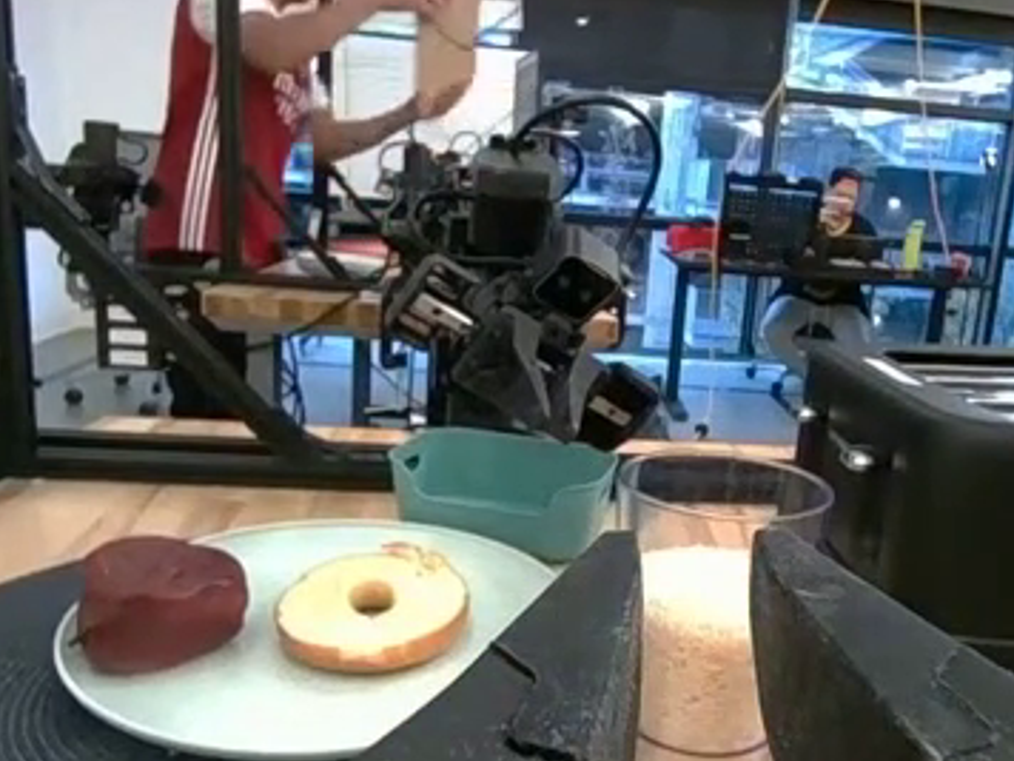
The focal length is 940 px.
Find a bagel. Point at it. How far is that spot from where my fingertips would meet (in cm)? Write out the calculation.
Where the fingertips would meet: at (722, 585), depth ≈ 10.9 cm
Bagel: at (377, 608), depth ≈ 52.1 cm
Ahead = object depth - fingertip depth = 52.1 - 10.9 = 41.2 cm
Right of the fingertips ≈ -15.2 cm
Down from the fingertips ≈ 8.3 cm
Straight-line distance = sqrt(ahead^2 + right^2 + down^2) = sqrt(41.2^2 + (-15.2)^2 + 8.3^2) = 44.7 cm
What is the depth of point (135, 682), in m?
0.424
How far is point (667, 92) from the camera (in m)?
4.237
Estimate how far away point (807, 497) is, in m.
0.369
